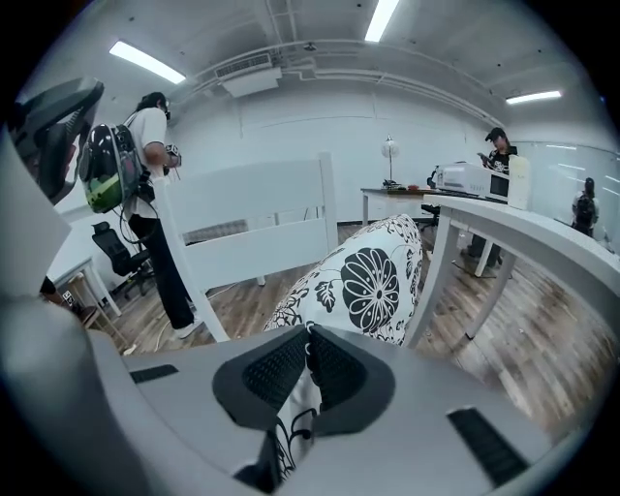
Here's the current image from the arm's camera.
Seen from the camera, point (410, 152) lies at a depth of 89.3 in.
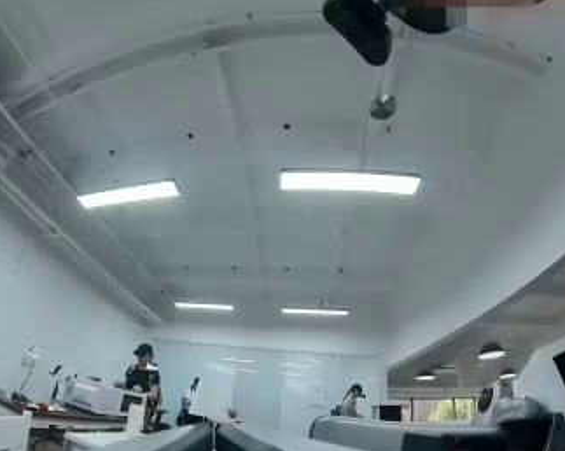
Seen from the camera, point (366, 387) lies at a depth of 187.0 in.
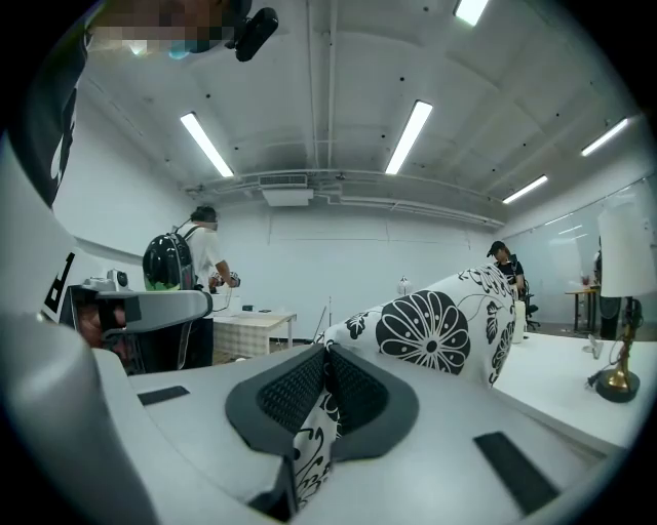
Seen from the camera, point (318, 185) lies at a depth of 108.4 in.
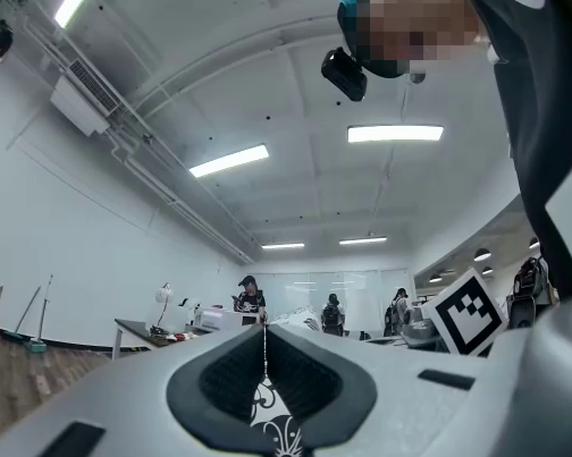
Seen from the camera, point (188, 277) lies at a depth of 134.4 in.
